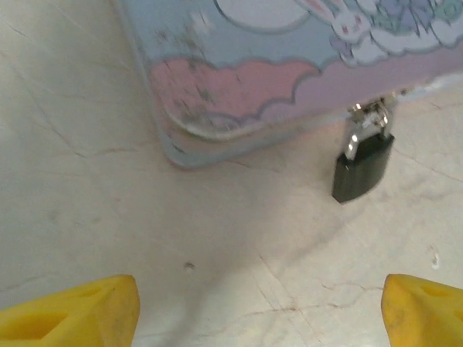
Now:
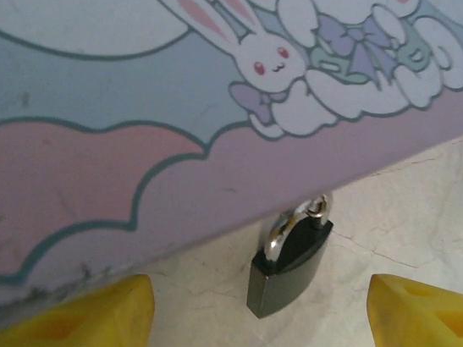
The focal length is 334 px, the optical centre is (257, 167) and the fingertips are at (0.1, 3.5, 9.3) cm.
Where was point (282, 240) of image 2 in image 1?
[356, 145]
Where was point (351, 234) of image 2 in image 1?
[413, 155]
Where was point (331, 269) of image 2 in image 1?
[395, 179]
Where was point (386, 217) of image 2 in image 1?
[445, 143]
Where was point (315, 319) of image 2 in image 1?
[382, 212]
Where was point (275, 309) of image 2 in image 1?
[351, 197]
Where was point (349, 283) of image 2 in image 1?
[409, 189]
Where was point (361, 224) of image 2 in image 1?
[422, 147]
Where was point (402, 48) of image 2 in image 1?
[439, 6]
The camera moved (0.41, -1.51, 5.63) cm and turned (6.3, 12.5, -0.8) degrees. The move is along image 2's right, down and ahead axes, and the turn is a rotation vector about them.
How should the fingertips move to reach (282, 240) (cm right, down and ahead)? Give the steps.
Same point in image 1: (356, 145)
Lens distortion: small
Corrected for the turn = (356, 145) rotated by (-6.3, -12.5, 0.8) degrees = (280, 183)
Shift in y = 183 - 240 = -57 px
Pixels from centre = 183 - 167 = 16 px
Depth = (focal length * move down - pixels from centre * move ahead) / shift = (334 * (-1.51) - 16 * 5.63) / (-57) = (-504.34 - 90.08) / (-57) = -594.42 / (-57) = 10.4 cm
Right of the camera = (x - centre x) * depth / focal length = (282 - 257) * 10.4 / 334 = 0.8 cm
Down from the camera = (y - centre y) * depth / focal length = (240 - 167) * 10.4 / 334 = 2.3 cm
From the fingertips = (right, down, depth) - fingertips = (0.8, 2.3, 10.4) - (0.1, 3.5, 9.3) = (0.7, -1.2, 1.1) cm
Would the fingertips close on that exact spot? no
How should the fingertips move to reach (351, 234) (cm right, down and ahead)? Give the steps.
Same point in image 1: (413, 155)
Lens distortion: small
Corrected for the turn = (413, 155) rotated by (-6.3, -12.5, 0.8) degrees = (331, 193)
Shift in y = 193 - 234 = -41 px
Pixels from centre = 193 - 167 = 26 px
Depth = (focal length * move down - pixels from centre * move ahead) / shift = (334 * (-1.51) - 26 * 5.63) / (-41) = (-504.34 - 146.38) / (-41) = -650.72 / (-41) = 15.9 cm
Right of the camera = (x - centre x) * depth / focal length = (351 - 257) * 15.9 / 334 = 4.5 cm
Down from the camera = (y - centre y) * depth / focal length = (234 - 167) * 15.9 / 334 = 3.2 cm
From the fingertips = (right, down, depth) - fingertips = (4.5, 3.2, 15.9) - (0.1, 3.5, 9.3) = (4.4, -0.3, 6.6) cm
Would the fingertips close on that exact spot? no
